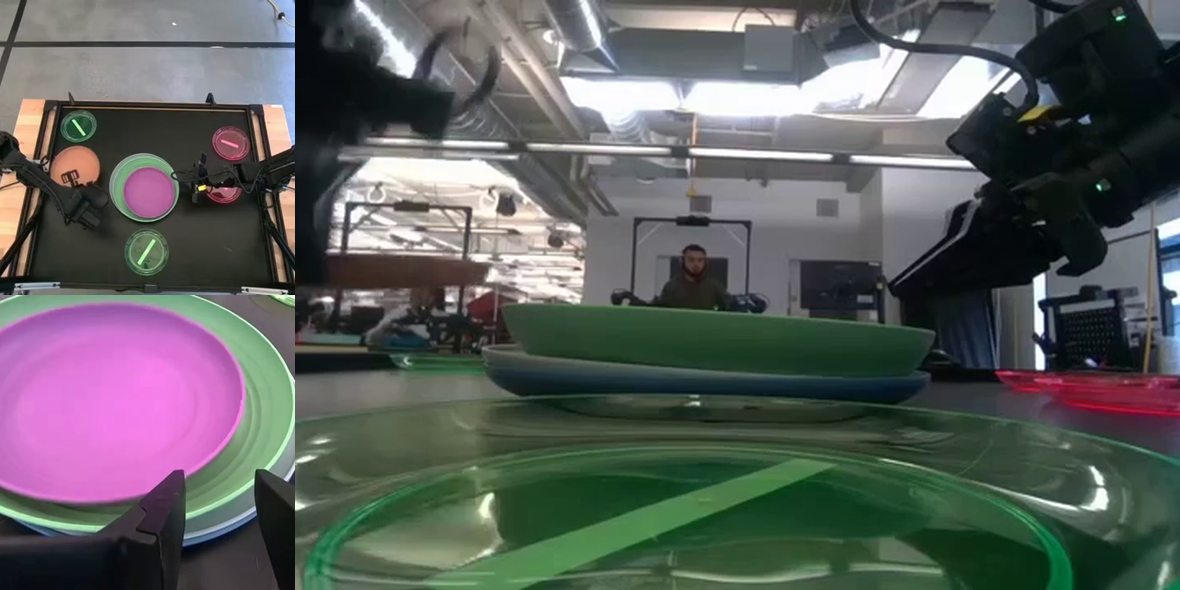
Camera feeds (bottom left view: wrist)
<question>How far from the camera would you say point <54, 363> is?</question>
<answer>229 millimeters</answer>
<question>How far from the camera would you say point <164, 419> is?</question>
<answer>208 millimeters</answer>
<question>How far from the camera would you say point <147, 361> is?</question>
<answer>235 millimeters</answer>
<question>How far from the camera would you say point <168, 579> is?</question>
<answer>74 millimeters</answer>
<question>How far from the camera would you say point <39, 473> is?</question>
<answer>174 millimeters</answer>
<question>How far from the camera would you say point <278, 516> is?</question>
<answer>76 millimeters</answer>
